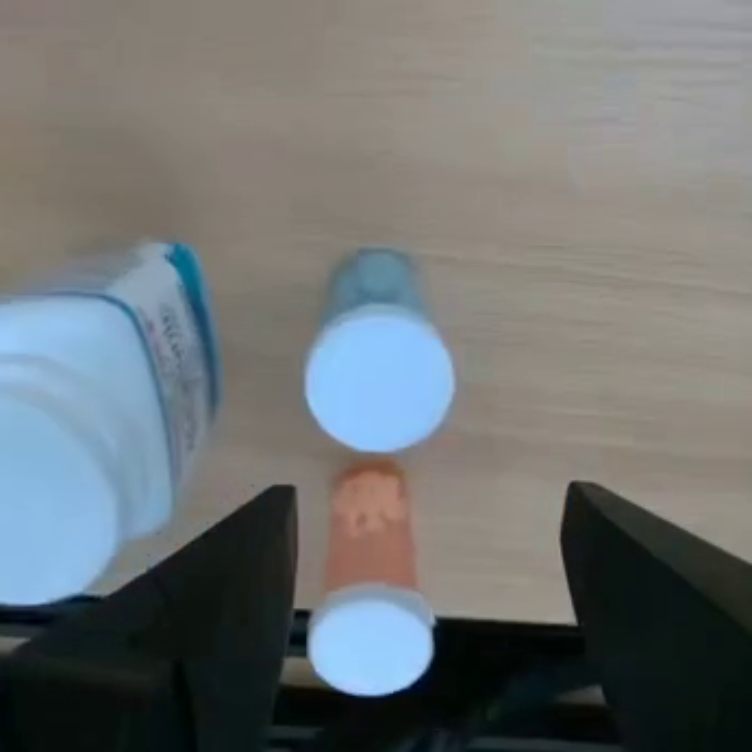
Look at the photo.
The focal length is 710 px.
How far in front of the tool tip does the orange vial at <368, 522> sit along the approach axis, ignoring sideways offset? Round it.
about 7 cm
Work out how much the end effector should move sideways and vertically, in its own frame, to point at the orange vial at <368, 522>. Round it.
1 cm left; 4 cm down
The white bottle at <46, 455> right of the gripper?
no
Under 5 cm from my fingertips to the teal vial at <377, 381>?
yes
